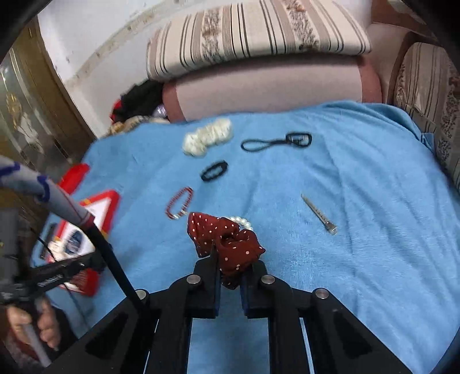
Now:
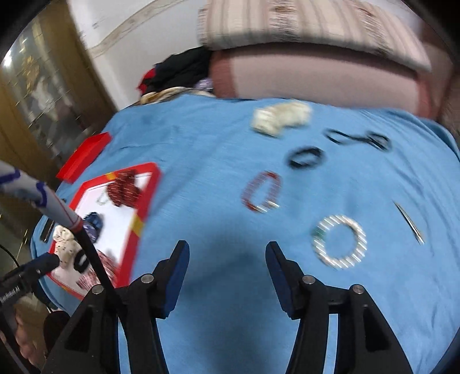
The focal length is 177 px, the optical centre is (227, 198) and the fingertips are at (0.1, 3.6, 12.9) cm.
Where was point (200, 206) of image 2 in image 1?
[140, 219]
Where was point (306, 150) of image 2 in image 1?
[216, 165]
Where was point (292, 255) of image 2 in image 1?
[189, 250]
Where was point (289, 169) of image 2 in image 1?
[201, 183]
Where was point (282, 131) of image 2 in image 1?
[205, 150]
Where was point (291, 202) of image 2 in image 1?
[196, 209]
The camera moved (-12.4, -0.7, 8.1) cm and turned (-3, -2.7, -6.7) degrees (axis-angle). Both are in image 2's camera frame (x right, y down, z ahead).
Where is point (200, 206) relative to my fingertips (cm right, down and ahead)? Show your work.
Match in image 1: (140, 219)
Lens distortion: too large to triangulate
Depth by eye ≈ 25.3 cm
Right of the camera ≈ -3.8 cm
Down from the camera ≈ 1.0 cm
Offset = (right, down, depth) - fingertips = (-3.8, 1.0, 25.3) - (0.1, 3.6, 12.9) = (-3.9, -2.6, 12.4) cm
Would closing now pinch that exact spot? no
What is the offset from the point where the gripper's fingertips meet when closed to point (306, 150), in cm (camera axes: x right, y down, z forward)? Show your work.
Match in image 1: (216, 165)
Lens distortion: too large to triangulate
Depth by eye ≈ 26.4 cm
Right of the camera ≈ 13.0 cm
Down from the camera ≈ -7.9 cm
Offset = (right, down, depth) - fingertips = (13.0, -7.9, 26.4) - (0.1, 3.6, 12.9) = (12.9, -11.5, 13.5) cm
Would closing now pinch that exact spot? no
